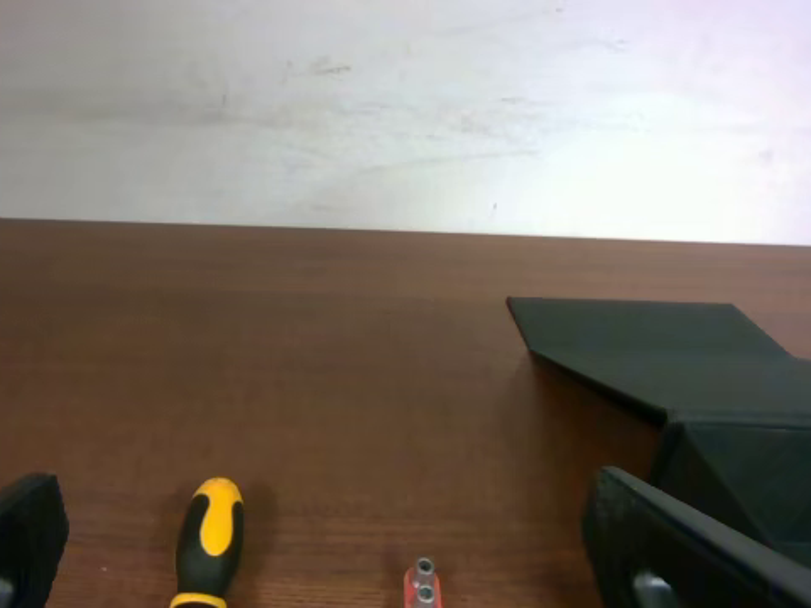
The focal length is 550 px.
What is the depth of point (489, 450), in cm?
33.8
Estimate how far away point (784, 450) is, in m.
0.246
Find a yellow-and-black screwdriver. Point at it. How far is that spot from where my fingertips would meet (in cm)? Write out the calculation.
Where the fingertips would meet: pixel (322, 499), depth ~ 9.5 cm
Yellow-and-black screwdriver: pixel (212, 532), depth ~ 24.8 cm
Ahead = object depth - fingertip depth = 24.8 - 9.5 = 15.3 cm
Right of the fingertips ~ -5.2 cm
Down from the fingertips ~ 7.0 cm
Total distance = sqrt(ahead**2 + right**2 + down**2) = sqrt(15.3**2 + (-5.2)**2 + 7.0**2) = 17.6 cm
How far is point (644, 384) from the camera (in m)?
0.353
